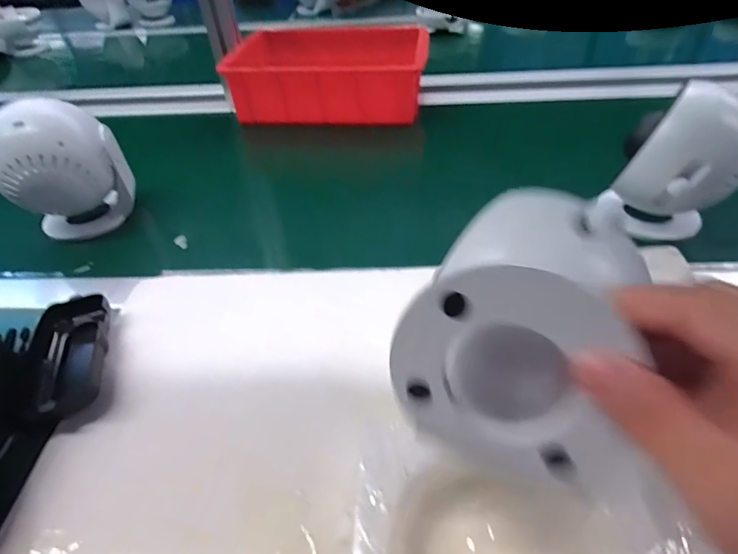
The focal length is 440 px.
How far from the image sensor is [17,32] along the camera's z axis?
0.981m

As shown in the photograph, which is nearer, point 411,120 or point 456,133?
point 411,120

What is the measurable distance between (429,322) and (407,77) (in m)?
0.510

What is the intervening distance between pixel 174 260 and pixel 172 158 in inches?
7.19

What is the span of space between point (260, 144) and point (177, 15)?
2.168ft

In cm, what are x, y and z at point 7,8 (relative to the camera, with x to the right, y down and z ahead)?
(-78.9, -58.6, 96.0)

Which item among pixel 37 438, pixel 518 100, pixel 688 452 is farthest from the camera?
pixel 518 100

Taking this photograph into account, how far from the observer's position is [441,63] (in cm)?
87.1

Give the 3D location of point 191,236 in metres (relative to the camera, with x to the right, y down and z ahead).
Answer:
(-0.325, -0.074, 0.805)

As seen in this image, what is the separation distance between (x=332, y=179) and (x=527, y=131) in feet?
1.236

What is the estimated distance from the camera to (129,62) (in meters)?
1.172

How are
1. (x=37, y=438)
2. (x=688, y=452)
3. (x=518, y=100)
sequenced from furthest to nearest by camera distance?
1. (x=518, y=100)
2. (x=37, y=438)
3. (x=688, y=452)

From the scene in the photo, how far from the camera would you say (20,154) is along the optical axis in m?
0.403

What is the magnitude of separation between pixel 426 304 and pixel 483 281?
2.3cm

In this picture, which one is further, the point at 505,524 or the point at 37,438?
the point at 37,438

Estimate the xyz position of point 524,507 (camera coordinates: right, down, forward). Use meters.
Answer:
(0.091, 0.135, 0.258)

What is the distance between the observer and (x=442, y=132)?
811 mm

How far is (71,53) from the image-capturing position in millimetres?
1090

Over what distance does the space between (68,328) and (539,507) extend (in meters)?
0.376

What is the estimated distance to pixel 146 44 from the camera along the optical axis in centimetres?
117.6

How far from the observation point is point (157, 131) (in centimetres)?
68.1

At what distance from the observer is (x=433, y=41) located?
3.123 feet
